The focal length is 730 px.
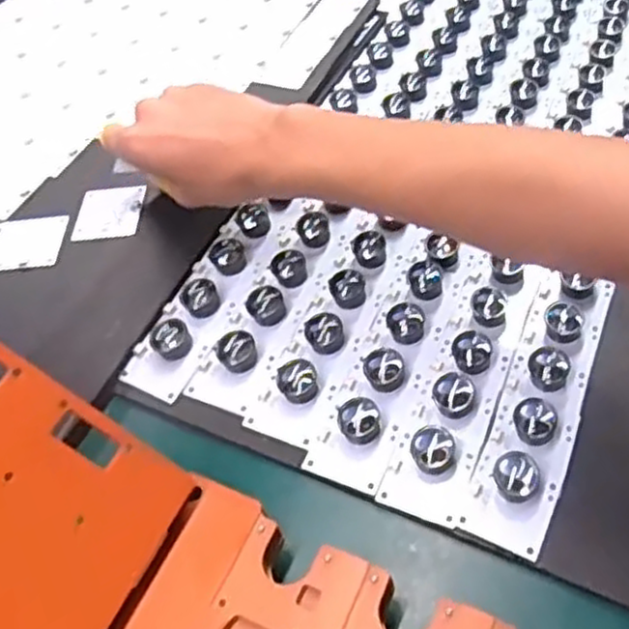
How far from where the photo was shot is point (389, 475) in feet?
1.324

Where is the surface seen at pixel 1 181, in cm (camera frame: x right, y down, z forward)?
(-23.2, -10.3, 57.9)

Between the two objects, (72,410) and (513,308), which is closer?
(72,410)

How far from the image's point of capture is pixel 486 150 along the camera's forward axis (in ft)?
1.040

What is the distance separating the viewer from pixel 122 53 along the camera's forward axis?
2.131ft

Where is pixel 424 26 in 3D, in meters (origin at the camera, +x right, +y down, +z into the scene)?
(0.096, -0.254, 0.611)

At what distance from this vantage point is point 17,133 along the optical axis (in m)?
0.609

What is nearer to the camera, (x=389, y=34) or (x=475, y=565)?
(x=475, y=565)

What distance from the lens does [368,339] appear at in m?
0.452

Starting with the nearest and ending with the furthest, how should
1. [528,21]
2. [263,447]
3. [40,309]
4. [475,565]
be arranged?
[475,565], [263,447], [40,309], [528,21]

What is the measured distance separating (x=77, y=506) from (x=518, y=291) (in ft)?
0.882

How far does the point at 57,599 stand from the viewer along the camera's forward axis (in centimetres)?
34.3

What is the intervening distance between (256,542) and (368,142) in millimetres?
199

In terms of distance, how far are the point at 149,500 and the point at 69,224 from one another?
9.80 inches

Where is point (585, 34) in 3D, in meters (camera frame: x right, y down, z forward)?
(0.231, -0.239, 0.575)

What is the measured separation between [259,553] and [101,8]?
554 mm

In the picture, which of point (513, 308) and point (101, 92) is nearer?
point (513, 308)

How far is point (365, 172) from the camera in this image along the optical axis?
13.94 inches

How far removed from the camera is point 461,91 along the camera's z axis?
54.7 centimetres

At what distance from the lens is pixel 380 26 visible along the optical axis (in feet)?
2.042

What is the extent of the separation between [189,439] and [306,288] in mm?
114

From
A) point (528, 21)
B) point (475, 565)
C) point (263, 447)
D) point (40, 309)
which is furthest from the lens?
point (528, 21)

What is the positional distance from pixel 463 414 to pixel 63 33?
0.519m
